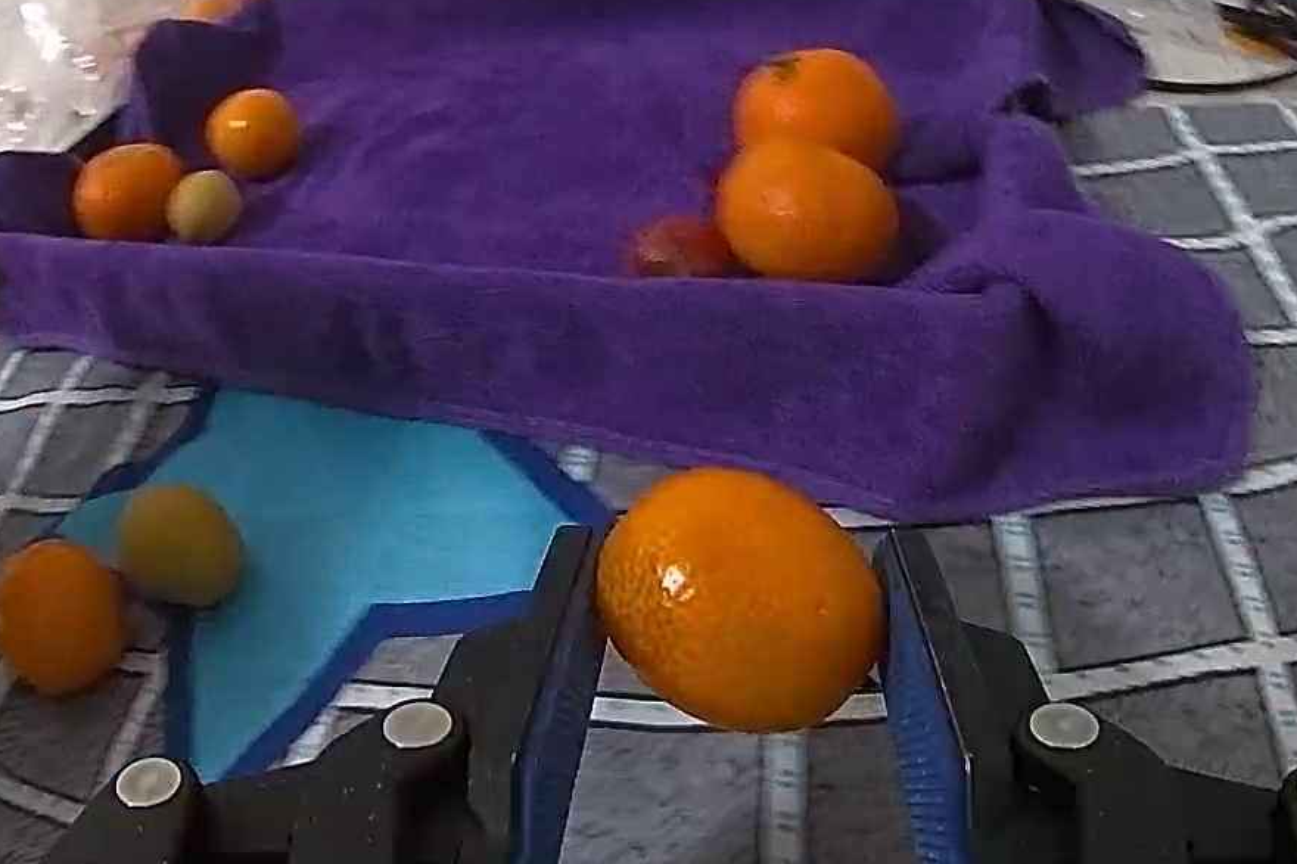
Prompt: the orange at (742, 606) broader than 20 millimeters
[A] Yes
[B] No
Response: [A]

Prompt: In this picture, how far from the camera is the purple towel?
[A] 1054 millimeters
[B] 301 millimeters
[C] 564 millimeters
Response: [B]

